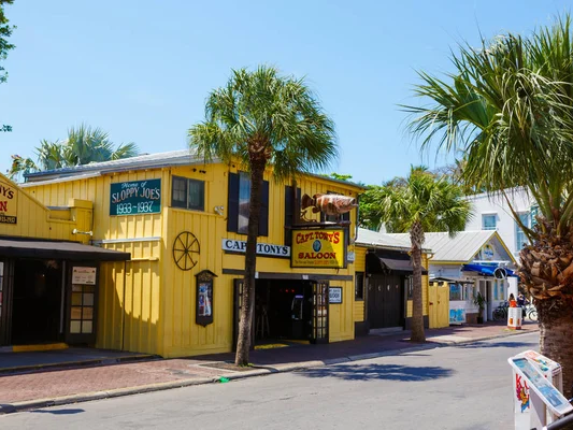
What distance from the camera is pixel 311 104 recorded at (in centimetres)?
1558

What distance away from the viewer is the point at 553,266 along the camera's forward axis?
7283 millimetres

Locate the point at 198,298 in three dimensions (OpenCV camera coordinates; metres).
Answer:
(-2.34, 2.22, 17.65)

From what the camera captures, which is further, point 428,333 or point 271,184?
point 428,333

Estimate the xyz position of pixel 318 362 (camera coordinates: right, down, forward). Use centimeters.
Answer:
(82, 375, 1680)

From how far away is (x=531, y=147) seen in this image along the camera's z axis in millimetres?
7097

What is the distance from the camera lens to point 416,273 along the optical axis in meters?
22.9

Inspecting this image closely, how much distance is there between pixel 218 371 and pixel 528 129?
32.2 feet

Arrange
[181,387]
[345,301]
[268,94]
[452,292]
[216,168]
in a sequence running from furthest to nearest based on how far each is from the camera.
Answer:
[452,292]
[345,301]
[216,168]
[268,94]
[181,387]

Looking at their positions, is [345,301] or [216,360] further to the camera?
[345,301]

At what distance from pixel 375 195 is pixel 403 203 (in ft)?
4.22

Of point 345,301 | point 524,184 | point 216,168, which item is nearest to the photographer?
point 524,184

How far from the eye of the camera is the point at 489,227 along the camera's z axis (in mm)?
44730

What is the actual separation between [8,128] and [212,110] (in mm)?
12884

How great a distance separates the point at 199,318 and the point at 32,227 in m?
4.96

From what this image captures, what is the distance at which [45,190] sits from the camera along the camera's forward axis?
20178mm

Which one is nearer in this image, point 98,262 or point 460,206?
point 98,262

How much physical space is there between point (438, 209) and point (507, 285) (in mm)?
17524

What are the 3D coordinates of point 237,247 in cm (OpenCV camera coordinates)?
(-140, 93, 1884)

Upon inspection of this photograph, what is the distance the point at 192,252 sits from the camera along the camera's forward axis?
17.6m

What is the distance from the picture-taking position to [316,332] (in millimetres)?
21238

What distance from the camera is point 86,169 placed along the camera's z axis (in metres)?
20.9

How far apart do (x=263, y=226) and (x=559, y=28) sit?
1334 centimetres
